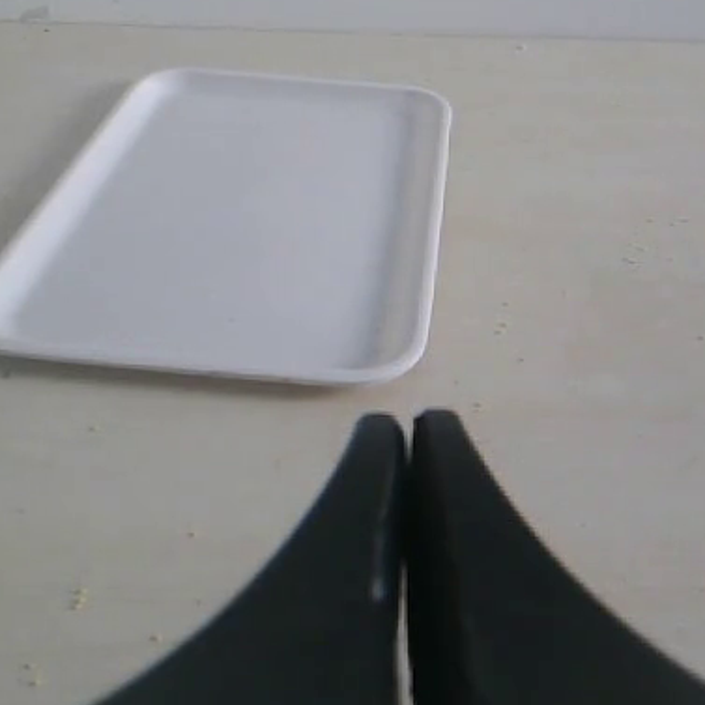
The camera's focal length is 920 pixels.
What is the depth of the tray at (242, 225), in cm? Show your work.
Actual size ≈ 19.7 cm
Edges: (39, 207), (436, 241)
Apparent size = √((436 − 39)² + (241 − 207)²) = 398 px
Distance = focal length × actual size ÷ apparent size = 920 × 19.7 ÷ 398 = 45.5 cm
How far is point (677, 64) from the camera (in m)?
0.66
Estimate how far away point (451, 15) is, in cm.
67.1
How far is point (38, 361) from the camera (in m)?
0.38
